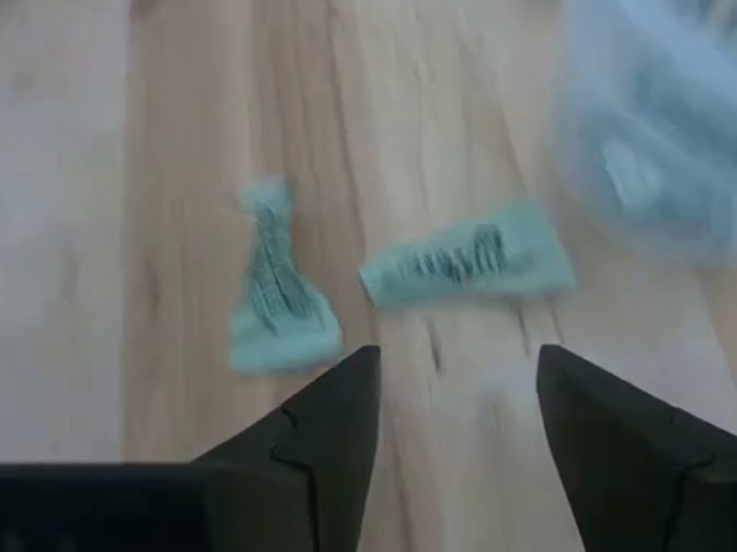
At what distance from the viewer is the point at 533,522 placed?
0.125 metres

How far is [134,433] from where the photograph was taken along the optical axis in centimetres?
14.7

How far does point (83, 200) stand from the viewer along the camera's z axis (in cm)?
17.4

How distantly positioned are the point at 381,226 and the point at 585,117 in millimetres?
77

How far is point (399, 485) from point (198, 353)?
0.229 ft

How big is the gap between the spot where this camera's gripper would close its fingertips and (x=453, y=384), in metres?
0.033

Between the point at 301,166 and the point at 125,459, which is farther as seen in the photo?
the point at 301,166

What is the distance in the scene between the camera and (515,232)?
0.143 m

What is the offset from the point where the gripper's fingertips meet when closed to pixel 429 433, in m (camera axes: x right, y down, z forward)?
(-0.004, 0.024, 0.028)

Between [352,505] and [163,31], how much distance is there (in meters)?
0.187

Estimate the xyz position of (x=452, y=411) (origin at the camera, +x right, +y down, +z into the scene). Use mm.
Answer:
(23, 38, 136)

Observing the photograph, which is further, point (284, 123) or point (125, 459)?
point (284, 123)

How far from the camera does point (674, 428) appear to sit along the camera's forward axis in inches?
2.54

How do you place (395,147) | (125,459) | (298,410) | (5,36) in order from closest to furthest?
(298,410) < (125,459) < (395,147) < (5,36)

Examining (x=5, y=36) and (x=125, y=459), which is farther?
(x=5, y=36)

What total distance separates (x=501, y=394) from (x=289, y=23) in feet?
0.500

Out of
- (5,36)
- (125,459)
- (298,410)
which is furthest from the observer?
(5,36)

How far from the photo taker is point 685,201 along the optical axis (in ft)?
0.463

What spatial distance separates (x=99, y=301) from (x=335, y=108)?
98mm

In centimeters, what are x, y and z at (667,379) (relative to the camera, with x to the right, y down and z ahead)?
(8.3, 2.9, 13.1)

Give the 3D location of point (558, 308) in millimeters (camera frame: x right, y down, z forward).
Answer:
(55, 10, 140)

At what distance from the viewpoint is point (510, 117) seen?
0.163 metres

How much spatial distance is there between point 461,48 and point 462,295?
92 mm

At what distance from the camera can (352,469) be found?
0.259 feet

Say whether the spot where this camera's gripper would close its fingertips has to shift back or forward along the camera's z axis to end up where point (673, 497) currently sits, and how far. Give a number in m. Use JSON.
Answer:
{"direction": "back", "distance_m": 0.051}

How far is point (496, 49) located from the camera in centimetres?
17.2

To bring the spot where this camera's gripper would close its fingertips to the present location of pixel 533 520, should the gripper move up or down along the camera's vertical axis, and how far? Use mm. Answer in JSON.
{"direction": "down", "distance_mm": 45}
